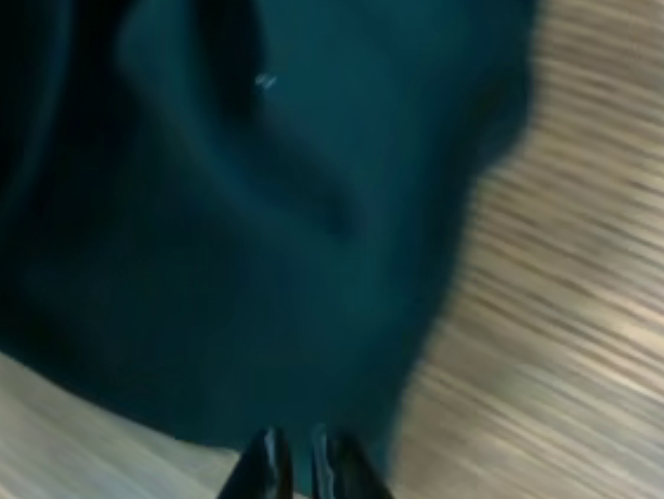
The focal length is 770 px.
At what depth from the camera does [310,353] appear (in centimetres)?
17.2

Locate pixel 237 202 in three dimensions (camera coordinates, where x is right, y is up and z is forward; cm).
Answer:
(-2.1, 1.1, 16.8)

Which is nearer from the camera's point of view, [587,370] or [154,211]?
[587,370]

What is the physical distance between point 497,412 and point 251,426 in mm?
59

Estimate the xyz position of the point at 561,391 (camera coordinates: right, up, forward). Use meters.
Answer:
(0.045, -0.028, 0.155)

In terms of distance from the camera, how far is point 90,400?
21.2cm

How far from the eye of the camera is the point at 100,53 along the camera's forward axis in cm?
17.7

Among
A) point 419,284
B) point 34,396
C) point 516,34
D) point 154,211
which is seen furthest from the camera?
point 34,396

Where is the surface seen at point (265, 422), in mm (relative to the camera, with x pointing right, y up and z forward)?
(-16, -40, 185)

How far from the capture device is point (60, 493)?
0.233 m

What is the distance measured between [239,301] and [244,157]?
1.40 inches

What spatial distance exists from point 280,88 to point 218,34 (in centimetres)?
2.0

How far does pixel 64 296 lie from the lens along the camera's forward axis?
204 millimetres

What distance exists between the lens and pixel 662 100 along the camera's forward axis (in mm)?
133

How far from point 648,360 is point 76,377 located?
144mm

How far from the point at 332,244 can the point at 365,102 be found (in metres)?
0.031

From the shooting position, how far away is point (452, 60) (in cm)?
13.7

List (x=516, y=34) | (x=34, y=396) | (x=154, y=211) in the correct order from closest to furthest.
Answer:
(x=516, y=34) < (x=154, y=211) < (x=34, y=396)

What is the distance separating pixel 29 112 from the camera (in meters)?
0.188

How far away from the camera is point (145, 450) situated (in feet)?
0.697

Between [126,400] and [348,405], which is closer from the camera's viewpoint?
[348,405]

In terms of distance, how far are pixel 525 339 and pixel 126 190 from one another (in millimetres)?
100

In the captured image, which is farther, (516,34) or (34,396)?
(34,396)
